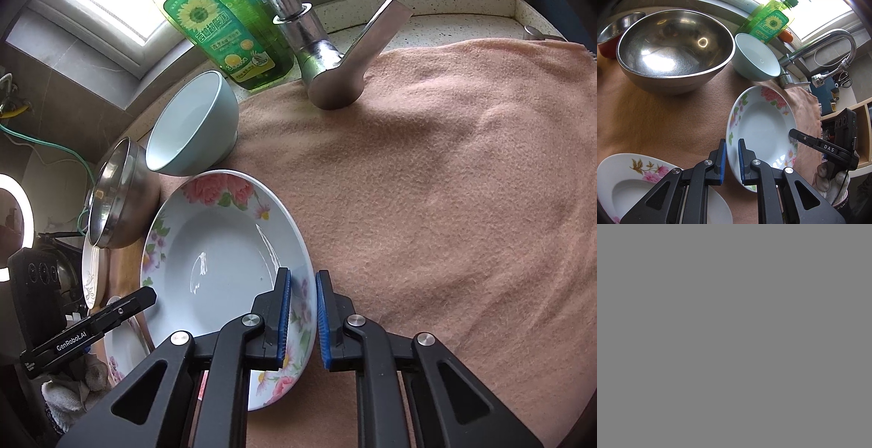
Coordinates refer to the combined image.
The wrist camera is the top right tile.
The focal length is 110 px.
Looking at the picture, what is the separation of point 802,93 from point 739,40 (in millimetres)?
326

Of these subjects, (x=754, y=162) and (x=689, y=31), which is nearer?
(x=754, y=162)

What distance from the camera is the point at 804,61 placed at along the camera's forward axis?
46.0 cm

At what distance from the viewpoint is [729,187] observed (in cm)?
12.8

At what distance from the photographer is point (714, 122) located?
0.467ft

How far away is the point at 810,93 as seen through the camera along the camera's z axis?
39.6 cm

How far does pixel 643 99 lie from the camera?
98 millimetres

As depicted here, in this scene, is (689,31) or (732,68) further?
(732,68)

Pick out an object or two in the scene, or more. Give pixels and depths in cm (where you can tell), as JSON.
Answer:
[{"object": "green dish soap bottle", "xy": [771, 21]}, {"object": "floral deep plate", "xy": [761, 124], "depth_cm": 18.0}, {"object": "chrome faucet", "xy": [812, 46]}, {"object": "large steel bowl", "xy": [674, 48], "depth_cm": 11.2}, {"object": "wooden shelf", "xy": [865, 131]}, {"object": "red holder", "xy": [612, 35]}]

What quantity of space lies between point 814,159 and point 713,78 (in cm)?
47.6

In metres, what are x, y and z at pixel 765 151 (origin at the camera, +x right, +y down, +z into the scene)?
(0.055, 0.065, 0.168)

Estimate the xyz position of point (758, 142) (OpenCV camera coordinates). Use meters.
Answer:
(0.043, 0.046, 0.167)

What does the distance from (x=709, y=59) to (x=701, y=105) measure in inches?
2.47

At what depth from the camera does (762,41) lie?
0.764ft

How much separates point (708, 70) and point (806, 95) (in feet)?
1.482

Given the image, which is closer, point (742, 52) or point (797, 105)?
point (742, 52)

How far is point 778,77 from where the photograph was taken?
0.839 feet

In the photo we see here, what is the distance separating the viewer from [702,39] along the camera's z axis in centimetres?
11.8
